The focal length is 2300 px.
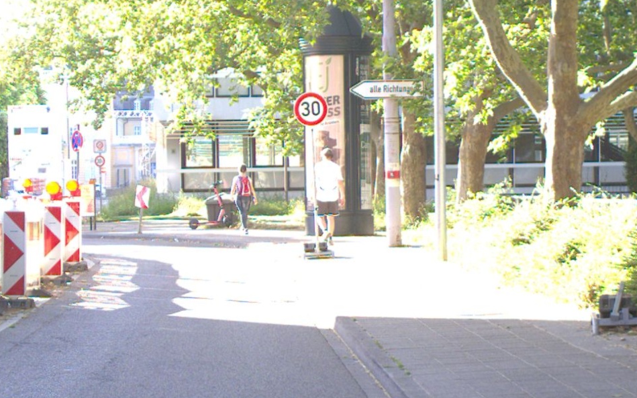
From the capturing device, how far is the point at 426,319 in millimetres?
23921

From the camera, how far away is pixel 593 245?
26085 millimetres

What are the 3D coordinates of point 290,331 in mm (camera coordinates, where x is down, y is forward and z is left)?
(1391, 24198, 294)

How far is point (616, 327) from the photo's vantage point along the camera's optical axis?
1946 cm

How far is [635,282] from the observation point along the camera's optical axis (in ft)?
71.0

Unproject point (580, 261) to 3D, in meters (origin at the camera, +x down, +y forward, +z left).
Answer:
(0.70, 26.04, -2.95)

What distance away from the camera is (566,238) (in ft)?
87.2

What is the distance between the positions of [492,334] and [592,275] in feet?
15.5

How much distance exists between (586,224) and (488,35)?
12.3 meters

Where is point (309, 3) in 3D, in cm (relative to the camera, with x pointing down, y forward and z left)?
(-376, 4443, 19)

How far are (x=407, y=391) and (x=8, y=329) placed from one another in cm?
768

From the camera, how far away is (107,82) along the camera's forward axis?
232 ft

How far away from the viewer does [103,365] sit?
63.8ft

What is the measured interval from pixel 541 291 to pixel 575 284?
2.10 m

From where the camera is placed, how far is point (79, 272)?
110 ft

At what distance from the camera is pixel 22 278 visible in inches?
1078
